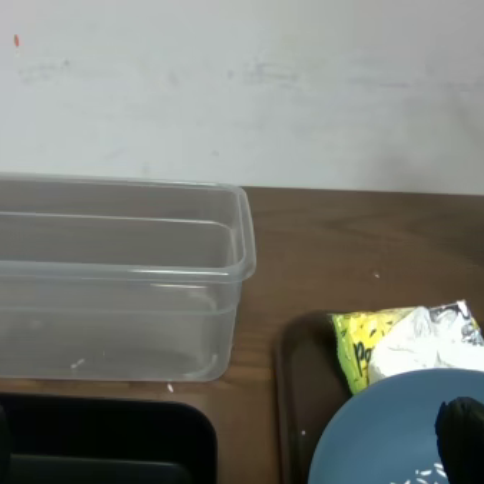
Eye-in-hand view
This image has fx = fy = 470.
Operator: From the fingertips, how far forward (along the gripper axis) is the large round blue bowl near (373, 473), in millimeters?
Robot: The fingertips would draw level with the large round blue bowl near (373, 473) after a forward move of 105 millimeters.
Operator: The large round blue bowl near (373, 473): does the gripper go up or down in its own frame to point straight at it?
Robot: In the end effector's frame, the vertical direction toward the large round blue bowl near (373, 473) is down.
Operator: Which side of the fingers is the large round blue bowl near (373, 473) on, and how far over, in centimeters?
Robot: For the fingers to line up with the large round blue bowl near (373, 473), the hand should shift 8.3 centimeters to the right.
